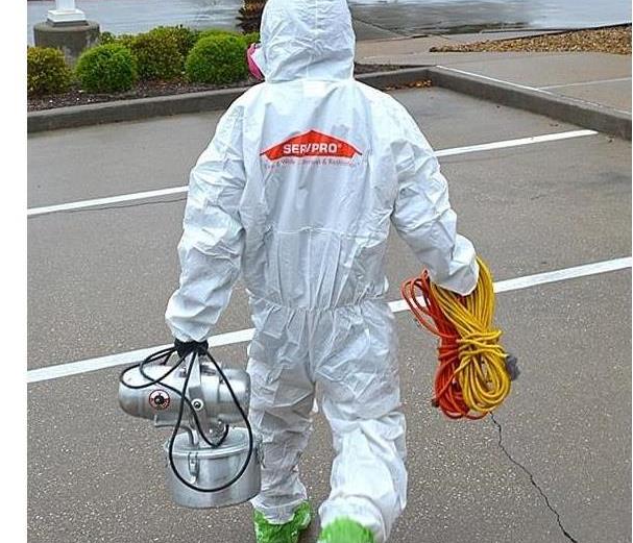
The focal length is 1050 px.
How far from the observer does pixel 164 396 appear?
277cm

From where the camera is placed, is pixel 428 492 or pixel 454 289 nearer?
pixel 454 289

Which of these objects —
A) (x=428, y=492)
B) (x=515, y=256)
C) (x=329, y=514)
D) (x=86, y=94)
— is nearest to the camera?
(x=329, y=514)

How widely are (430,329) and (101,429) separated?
1637 mm

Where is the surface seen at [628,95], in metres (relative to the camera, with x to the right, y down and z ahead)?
(2.61, -1.47, 8.76)

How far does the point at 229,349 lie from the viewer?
4.85 meters

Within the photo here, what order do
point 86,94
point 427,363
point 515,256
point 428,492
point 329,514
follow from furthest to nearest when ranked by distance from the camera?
point 86,94
point 515,256
point 427,363
point 428,492
point 329,514

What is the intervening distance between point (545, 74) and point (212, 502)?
7.91 metres

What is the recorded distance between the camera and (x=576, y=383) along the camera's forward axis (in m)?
4.36

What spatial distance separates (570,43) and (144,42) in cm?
477

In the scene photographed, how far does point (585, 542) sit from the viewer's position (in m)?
3.35

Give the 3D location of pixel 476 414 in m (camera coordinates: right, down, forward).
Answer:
(0.53, 0.47, 3.47)

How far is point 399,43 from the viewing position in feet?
42.2

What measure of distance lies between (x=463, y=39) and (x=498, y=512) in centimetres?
1032

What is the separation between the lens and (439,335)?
123 inches

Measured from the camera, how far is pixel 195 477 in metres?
2.87

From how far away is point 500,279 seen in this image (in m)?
5.52

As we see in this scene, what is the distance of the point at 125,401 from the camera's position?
281 cm

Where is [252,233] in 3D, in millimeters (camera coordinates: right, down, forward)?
(-172, -101, 2841)

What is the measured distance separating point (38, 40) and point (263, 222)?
9749 millimetres

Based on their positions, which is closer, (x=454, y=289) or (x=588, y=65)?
(x=454, y=289)

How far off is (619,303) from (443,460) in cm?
171

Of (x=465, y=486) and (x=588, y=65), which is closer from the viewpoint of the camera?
(x=465, y=486)
